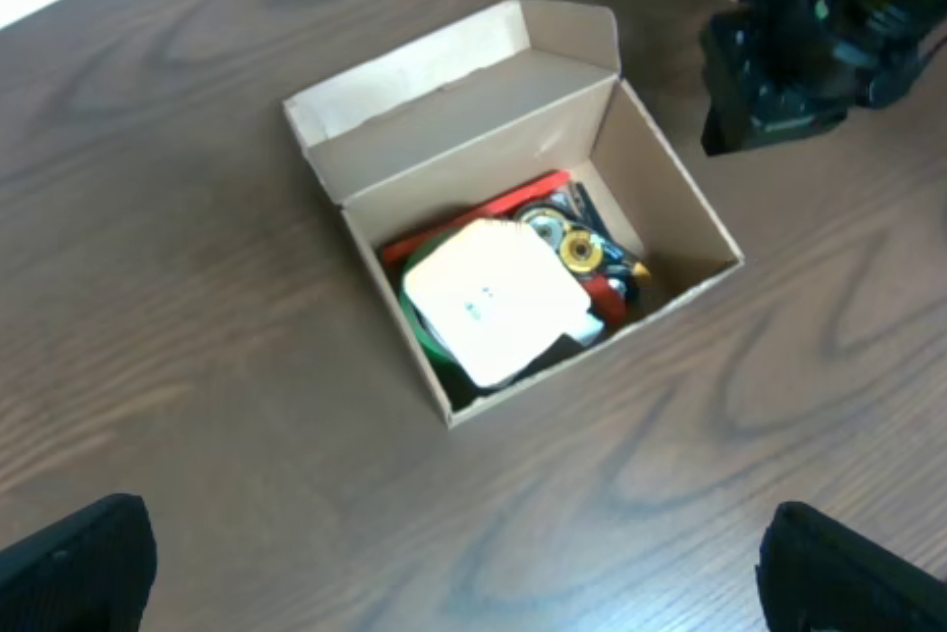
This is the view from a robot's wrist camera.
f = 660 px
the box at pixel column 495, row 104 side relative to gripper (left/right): right
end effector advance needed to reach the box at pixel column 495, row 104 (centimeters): 37.6
